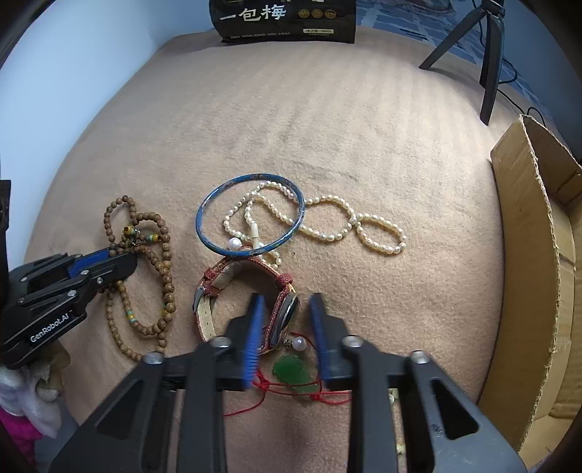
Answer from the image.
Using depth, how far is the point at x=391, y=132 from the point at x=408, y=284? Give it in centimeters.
12.4
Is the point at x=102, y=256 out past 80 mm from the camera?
Yes
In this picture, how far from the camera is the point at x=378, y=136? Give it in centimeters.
15.6
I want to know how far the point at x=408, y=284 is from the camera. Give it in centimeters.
11.7
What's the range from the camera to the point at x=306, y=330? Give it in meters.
0.118
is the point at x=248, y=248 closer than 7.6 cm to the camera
No
